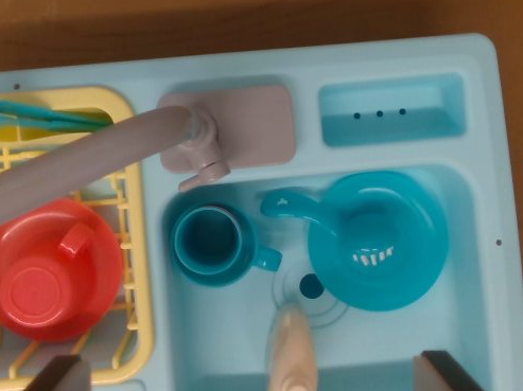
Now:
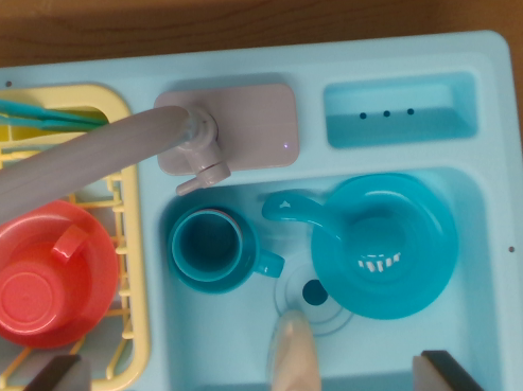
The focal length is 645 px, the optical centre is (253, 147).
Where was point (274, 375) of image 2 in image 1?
[272, 366]
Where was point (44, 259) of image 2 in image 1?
[51, 254]
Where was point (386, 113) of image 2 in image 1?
[379, 113]
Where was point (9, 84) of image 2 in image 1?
[17, 86]
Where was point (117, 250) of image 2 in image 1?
[121, 246]
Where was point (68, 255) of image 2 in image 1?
[74, 251]
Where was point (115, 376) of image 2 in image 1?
[120, 366]
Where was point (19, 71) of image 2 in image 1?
[26, 74]
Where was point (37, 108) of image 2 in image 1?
[44, 110]
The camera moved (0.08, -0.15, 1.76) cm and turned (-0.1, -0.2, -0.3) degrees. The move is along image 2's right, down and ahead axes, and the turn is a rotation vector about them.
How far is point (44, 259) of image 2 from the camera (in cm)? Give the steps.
Match in image 1: (51, 254)
Lens distortion: small
With the camera's turn undone = (51, 254) rotated by (0.1, 0.2, 0.3) degrees = (53, 252)
Shift in x = 53 − 44 = 9 px, too small to triangulate
Depth by eye ≈ 40.7 cm
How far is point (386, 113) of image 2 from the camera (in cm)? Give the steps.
Match in image 1: (379, 113)
Lens distortion: small
With the camera's turn undone = (379, 113) rotated by (0.1, 0.2, 0.3) degrees = (382, 113)
Shift in x = 382 − 386 = -4 px, too small to triangulate
Depth by eye ≈ 43.8 cm
